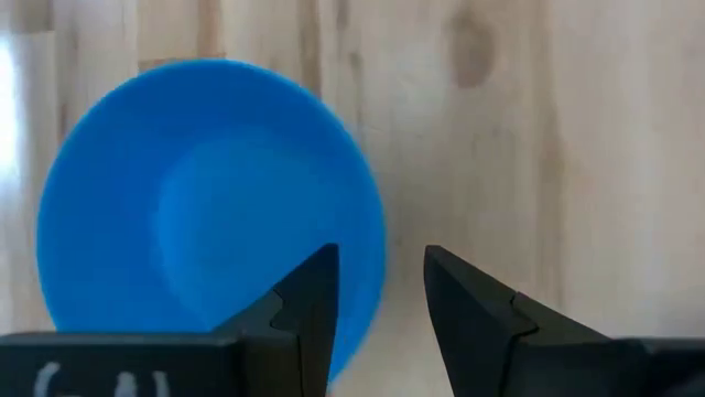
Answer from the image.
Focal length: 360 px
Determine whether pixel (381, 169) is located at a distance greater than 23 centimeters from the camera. no
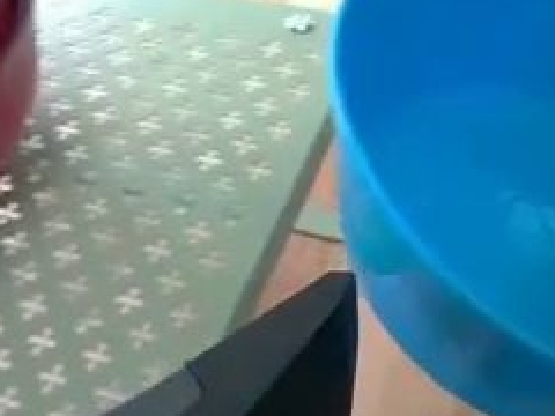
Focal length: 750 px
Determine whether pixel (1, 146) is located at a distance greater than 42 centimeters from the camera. no
